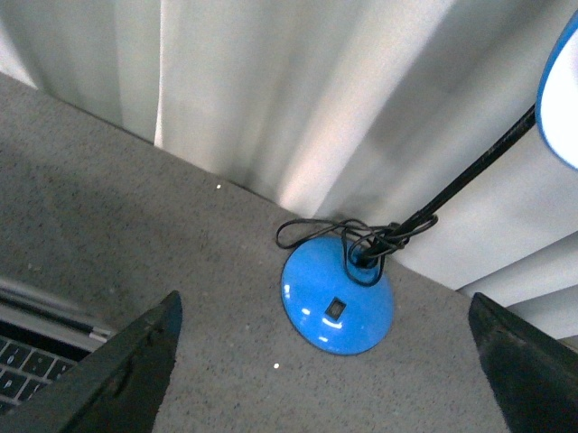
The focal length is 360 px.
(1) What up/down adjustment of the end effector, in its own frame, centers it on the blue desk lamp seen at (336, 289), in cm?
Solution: The gripper should go 18.6 cm down.
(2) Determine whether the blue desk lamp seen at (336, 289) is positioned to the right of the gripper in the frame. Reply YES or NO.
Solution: YES
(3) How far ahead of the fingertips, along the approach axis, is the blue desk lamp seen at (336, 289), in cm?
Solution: Around 22.1 cm to go.
